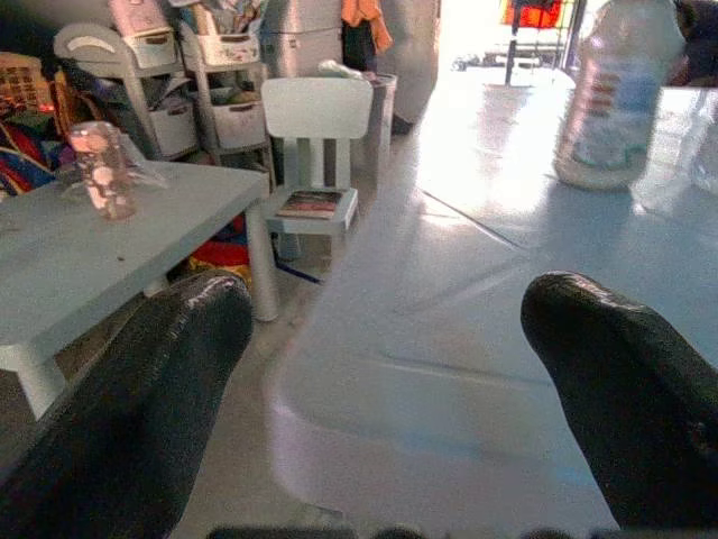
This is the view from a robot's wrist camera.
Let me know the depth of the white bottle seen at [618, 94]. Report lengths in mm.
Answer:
approx. 280 millimeters
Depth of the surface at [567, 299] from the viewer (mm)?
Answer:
approx. 86 millimeters
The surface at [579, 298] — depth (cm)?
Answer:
approx. 8.3 centimeters
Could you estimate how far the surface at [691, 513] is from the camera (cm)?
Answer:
approx. 6.1 centimeters
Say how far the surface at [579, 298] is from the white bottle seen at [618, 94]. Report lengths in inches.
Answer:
approx. 10.1 inches
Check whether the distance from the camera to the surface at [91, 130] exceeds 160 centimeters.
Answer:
no
